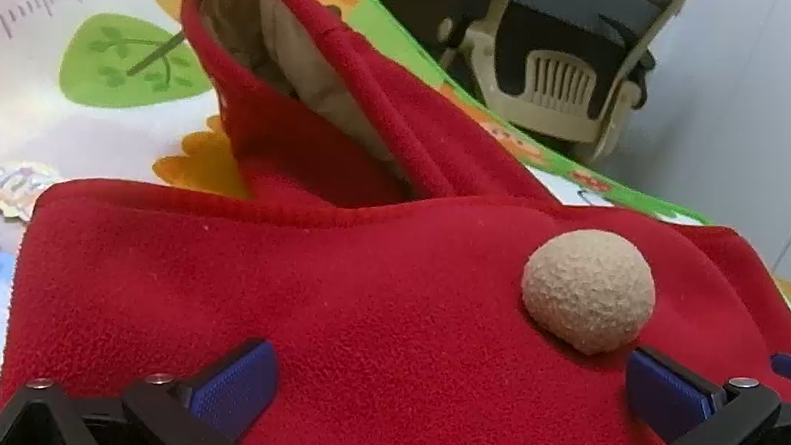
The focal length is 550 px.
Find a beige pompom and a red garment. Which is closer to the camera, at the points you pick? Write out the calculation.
Beige pompom: at (588, 286), depth ≈ 15.7 cm
Red garment: at (421, 381), depth ≈ 13.5 cm
Depths: 13.5 < 15.7
Closer: red garment
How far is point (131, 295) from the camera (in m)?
0.115
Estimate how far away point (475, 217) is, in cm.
19.1
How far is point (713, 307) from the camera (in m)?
0.226
